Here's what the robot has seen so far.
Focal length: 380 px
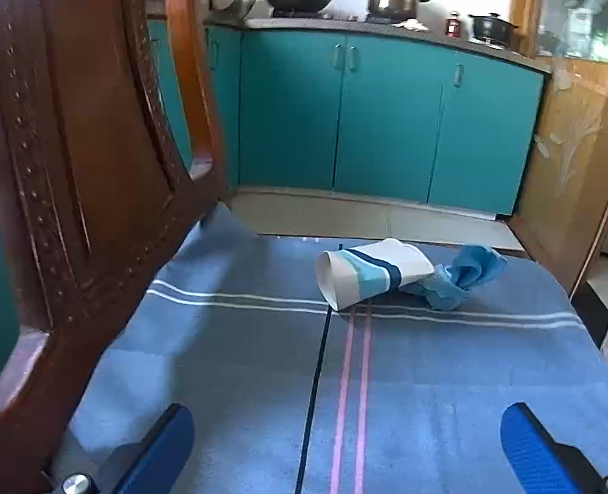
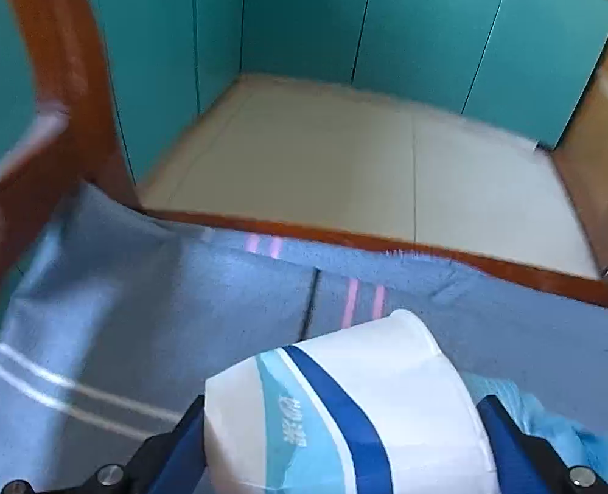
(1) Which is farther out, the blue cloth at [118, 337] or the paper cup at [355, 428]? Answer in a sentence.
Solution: Seen from the camera, of the blue cloth at [118, 337] and the paper cup at [355, 428] the further one is the blue cloth.
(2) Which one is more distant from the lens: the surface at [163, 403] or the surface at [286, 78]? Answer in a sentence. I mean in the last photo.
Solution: Out of the surface at [163, 403] and the surface at [286, 78], the one further from the camera is the surface at [286, 78].
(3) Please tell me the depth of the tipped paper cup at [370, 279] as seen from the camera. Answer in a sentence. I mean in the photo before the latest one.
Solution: The tipped paper cup at [370, 279] sits 30.1 cm from the camera.
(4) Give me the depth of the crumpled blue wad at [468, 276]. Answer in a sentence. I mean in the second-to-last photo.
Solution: The camera sees the crumpled blue wad at [468, 276] at a depth of 30.2 cm.
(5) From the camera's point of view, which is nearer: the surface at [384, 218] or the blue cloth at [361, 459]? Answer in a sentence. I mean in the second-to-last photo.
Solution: Of the surface at [384, 218] and the blue cloth at [361, 459], the shallower in depth is the blue cloth at [361, 459].
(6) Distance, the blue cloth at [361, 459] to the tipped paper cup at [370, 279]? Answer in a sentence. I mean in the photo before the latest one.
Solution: The estimated distance from the tipped paper cup at [370, 279] to the blue cloth at [361, 459] is 14.6 cm.
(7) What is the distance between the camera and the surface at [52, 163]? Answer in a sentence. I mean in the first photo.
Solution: The photo places the surface at [52, 163] at a depth of 16.9 cm.
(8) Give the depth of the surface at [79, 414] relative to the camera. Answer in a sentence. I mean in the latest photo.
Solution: Along the camera's viewing axis, the surface at [79, 414] is 14.8 cm out.
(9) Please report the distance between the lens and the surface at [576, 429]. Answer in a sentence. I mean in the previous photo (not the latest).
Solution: The range from the camera to the surface at [576, 429] is 19.6 cm.
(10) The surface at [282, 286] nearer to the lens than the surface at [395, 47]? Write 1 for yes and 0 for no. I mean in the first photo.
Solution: 1
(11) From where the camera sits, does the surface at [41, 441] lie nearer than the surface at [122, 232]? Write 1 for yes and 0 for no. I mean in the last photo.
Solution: 1
